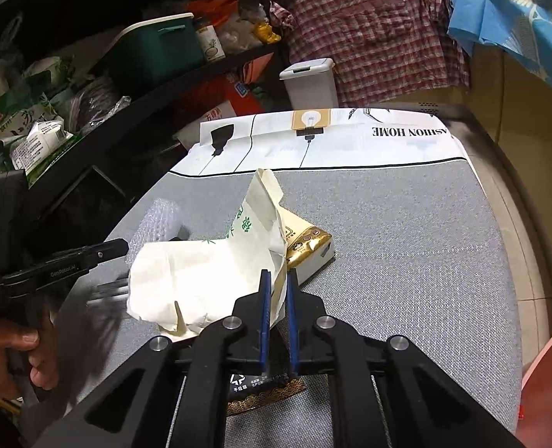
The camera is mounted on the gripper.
distance camera the spot at column 363, row 181
In centimeters, please. 22.9 cm
For this image, determine the depth of the gold-and-white box. In centimeters, please. 16.1 cm
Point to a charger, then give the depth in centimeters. Charger not visible
Could you estimate how far the black sachet is from the camera, in centimeters? 11.9 cm
Give a pixel on the white lidded bin, and its distance along the optical axis in centimeters. column 311, row 82, 75.3 cm
Need the closer of the crumpled cream paper bag and the spot at column 301, row 418 to the camera. The spot at column 301, row 418
